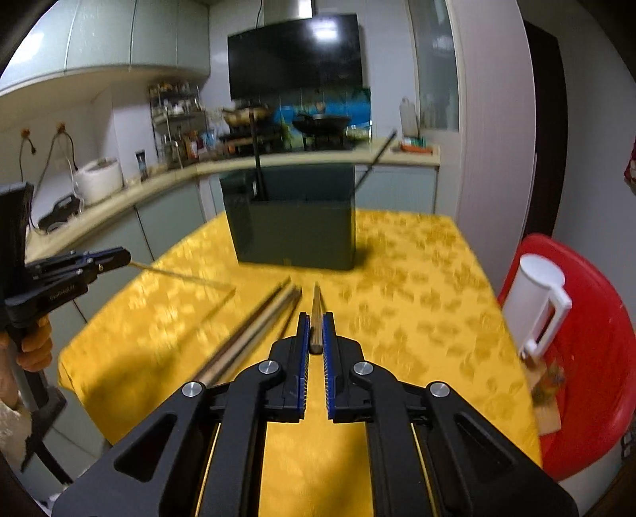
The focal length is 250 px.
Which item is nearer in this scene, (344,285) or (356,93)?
(344,285)

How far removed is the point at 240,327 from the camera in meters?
0.293

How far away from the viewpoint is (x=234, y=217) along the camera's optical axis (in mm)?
388

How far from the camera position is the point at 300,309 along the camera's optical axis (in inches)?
12.75

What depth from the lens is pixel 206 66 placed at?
3.964 feet

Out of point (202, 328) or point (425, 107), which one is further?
point (425, 107)

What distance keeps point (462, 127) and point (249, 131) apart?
0.999 meters

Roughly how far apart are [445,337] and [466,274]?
0.157 metres

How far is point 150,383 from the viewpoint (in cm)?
21.4

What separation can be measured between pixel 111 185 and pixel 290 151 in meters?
0.949

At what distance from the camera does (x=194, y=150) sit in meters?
1.339

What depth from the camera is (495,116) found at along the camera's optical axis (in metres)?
0.523

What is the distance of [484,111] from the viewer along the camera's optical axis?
52.8 cm

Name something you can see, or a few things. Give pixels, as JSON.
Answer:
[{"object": "wooden chopstick", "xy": [316, 314]}, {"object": "white jug", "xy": [537, 302]}, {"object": "red chair", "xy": [588, 318]}]

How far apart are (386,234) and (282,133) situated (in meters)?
1.316

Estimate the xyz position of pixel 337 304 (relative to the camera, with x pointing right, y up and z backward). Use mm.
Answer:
(30, -59, -326)

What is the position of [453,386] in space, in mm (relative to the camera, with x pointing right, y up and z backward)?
(141, -128, -197)

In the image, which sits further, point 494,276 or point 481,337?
point 494,276
